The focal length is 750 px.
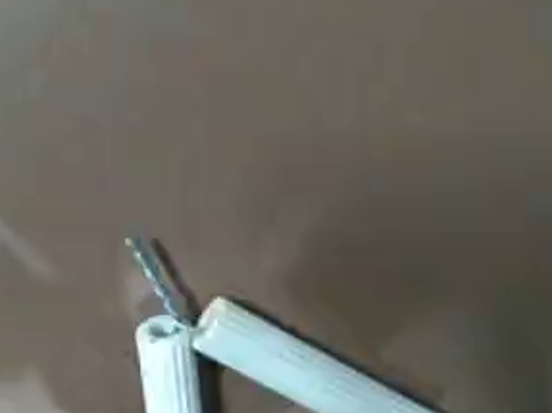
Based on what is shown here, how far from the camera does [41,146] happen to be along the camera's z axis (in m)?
0.128

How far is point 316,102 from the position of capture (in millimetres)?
130

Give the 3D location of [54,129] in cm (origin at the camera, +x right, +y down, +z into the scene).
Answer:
(-3.8, -1.3, 12.7)

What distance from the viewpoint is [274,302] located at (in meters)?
0.143

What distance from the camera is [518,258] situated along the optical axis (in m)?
0.144

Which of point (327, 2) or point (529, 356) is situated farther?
point (529, 356)

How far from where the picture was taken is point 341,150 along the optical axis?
133mm

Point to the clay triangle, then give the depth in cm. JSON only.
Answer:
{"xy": [274, 406], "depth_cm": 15.1}

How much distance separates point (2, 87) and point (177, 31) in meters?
0.031

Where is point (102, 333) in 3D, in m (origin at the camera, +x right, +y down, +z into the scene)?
(-0.034, 0.025, 0.142)

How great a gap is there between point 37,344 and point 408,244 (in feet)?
0.242

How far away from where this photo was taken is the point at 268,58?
126 mm

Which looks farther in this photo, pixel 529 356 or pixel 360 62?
pixel 529 356

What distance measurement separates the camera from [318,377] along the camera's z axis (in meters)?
0.144

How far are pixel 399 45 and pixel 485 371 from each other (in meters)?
0.069

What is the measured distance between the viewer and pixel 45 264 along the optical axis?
0.445ft

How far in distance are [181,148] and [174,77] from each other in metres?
0.013
